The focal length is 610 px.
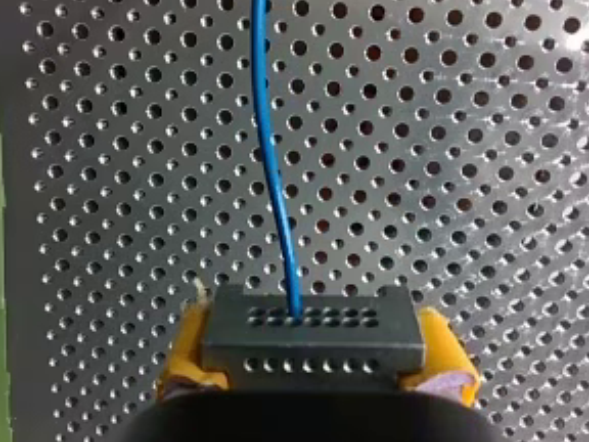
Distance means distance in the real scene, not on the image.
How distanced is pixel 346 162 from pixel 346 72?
5.0 centimetres

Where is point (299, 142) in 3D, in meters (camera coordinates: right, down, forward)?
(0.003, -0.045, 0.351)

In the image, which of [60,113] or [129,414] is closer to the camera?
[60,113]

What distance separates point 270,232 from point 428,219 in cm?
9.3

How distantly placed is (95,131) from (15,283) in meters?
0.12

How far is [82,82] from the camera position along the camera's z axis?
1.154 ft

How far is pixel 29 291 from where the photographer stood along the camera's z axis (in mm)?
397

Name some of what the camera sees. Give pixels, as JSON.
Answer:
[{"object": "blue cable", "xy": [264, 136]}, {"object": "dark connector", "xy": [313, 336]}]

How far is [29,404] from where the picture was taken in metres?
0.42

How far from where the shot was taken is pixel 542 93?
1.088ft

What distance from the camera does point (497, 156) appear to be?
1.128 feet

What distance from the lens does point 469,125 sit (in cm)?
34.0

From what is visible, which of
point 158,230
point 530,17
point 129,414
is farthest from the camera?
point 129,414

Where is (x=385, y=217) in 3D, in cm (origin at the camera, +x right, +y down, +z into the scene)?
(5.4, -0.2, 36.1)

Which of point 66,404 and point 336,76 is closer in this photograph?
point 336,76

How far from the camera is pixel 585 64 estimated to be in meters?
0.33

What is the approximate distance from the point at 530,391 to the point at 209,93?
272mm

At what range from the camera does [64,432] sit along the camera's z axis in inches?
16.90
